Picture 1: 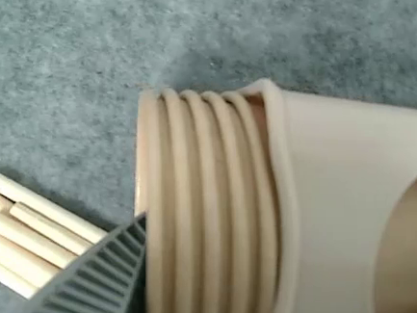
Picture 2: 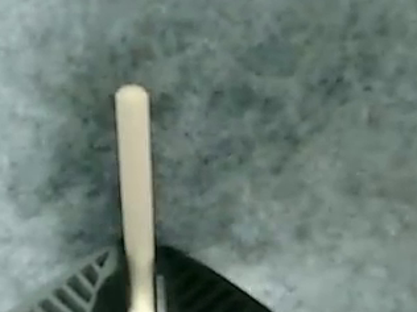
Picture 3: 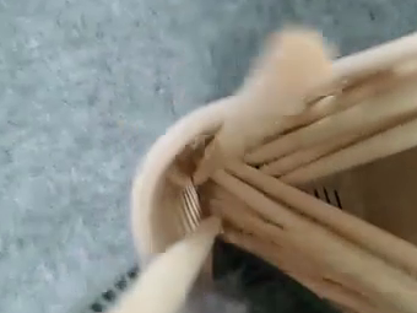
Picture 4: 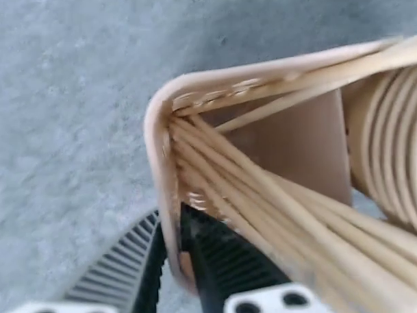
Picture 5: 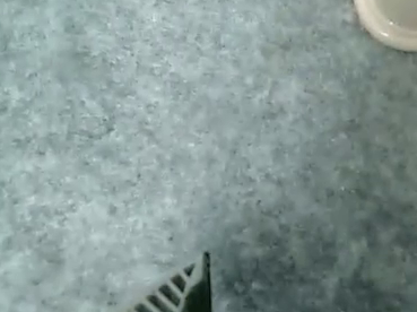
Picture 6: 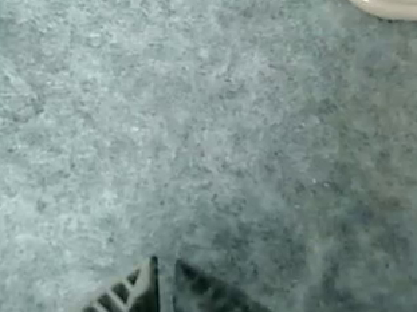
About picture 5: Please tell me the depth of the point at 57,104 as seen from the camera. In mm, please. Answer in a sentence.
It's about 156mm away.
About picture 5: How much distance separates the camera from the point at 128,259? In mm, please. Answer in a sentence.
Its depth is about 148mm.
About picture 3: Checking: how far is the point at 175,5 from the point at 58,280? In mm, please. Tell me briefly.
Approximately 125mm.
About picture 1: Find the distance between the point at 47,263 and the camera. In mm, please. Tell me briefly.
Depth: 149mm.
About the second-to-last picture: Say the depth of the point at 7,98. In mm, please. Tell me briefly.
About 157mm from the camera.
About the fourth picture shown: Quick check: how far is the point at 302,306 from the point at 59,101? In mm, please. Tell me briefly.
Around 235mm.
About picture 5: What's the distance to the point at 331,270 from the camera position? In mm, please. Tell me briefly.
Around 144mm.
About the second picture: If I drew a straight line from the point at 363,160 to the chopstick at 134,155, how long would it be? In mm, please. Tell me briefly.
About 47mm, straight-line.
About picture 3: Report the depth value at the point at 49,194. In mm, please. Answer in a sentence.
The point at 49,194 sits about 233mm away.
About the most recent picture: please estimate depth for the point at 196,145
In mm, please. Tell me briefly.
About 153mm from the camera.
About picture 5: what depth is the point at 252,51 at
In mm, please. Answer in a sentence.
It's roughly 156mm from the lens.
